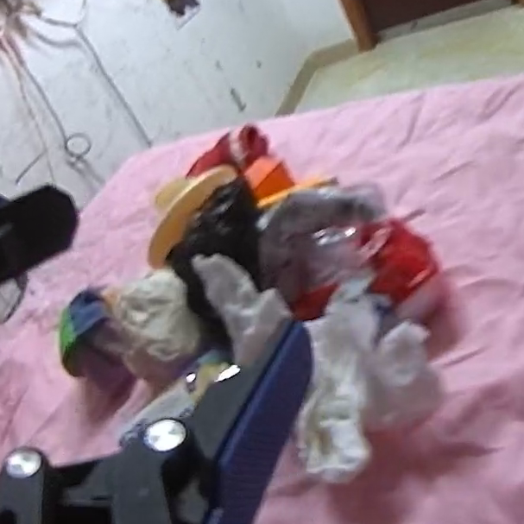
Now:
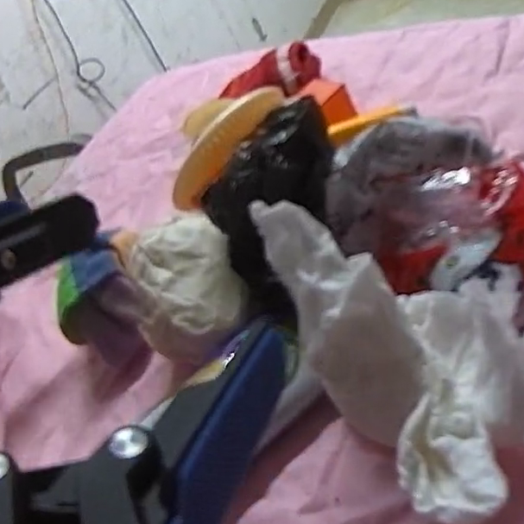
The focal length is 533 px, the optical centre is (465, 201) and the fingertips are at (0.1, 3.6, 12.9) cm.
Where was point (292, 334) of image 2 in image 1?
[229, 353]
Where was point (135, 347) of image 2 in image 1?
[122, 376]
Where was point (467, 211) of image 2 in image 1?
[350, 256]
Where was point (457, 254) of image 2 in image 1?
[345, 289]
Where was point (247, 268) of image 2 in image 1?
[199, 307]
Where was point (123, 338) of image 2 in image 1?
[113, 370]
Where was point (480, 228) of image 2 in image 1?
[359, 269]
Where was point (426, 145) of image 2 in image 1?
[322, 209]
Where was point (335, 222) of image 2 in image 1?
[266, 271]
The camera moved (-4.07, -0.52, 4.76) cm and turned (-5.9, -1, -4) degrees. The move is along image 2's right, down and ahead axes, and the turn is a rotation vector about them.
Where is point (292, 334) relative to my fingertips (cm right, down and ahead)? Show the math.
Same point in image 1: (229, 353)
Lens distortion: too large to triangulate
Depth ≈ 15.9 cm
Right of the camera ≈ -5.5 cm
Down from the camera ≈ 4.2 cm
Offset = (right, down, depth) - fingertips = (-5.5, 4.2, 15.9) - (0.1, 3.6, 12.9) = (-5.6, 0.6, 3.0) cm
Is that point where the fingertips would close? no
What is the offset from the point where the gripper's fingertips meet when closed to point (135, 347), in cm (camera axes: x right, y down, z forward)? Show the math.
Same point in image 1: (122, 376)
Lens distortion: too large to triangulate
Depth ≈ 18.4 cm
Right of the camera ≈ -13.7 cm
Down from the camera ≈ 6.1 cm
Offset = (right, down, depth) - fingertips = (-13.7, 6.1, 18.4) - (0.1, 3.6, 12.9) = (-13.8, 2.5, 5.5) cm
Is that point where the fingertips would close? no
